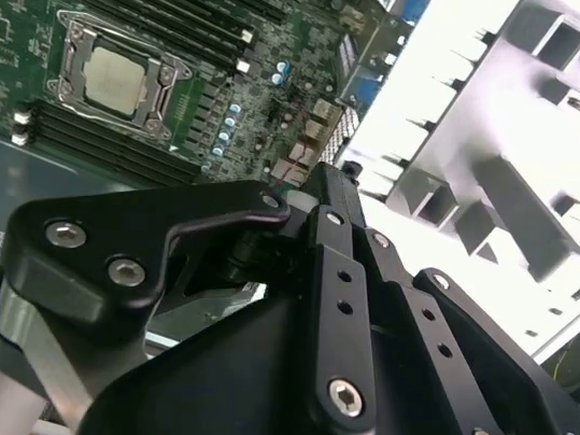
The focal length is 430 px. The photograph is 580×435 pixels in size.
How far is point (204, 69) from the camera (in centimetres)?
32.6

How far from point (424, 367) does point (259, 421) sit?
1.33 inches

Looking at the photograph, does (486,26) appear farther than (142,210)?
Yes

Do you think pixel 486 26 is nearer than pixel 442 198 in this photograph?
Yes

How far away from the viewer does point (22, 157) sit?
0.364 m

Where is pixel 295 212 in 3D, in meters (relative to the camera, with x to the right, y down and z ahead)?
(0.002, -0.001, 0.128)

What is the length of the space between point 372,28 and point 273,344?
0.183 meters

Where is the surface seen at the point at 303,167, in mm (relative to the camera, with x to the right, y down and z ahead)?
(11, -39, 334)

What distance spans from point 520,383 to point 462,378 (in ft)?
0.083

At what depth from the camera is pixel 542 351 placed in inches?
19.68

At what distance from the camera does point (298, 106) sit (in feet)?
1.100

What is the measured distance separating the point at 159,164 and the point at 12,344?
30.4 cm

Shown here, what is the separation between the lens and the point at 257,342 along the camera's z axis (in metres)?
0.078

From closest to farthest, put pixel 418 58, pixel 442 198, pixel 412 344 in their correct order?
pixel 412 344 < pixel 418 58 < pixel 442 198

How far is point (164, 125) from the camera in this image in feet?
1.159

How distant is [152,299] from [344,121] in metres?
0.236

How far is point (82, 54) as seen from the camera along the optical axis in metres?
0.320

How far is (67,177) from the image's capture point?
37.0cm

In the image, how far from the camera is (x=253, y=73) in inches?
12.67

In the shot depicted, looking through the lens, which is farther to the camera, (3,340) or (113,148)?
(113,148)

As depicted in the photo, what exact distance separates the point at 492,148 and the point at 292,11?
202mm

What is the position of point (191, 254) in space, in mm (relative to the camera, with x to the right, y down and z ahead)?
(-23, 8, 99)

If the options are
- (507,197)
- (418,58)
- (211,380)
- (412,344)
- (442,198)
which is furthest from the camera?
(442,198)
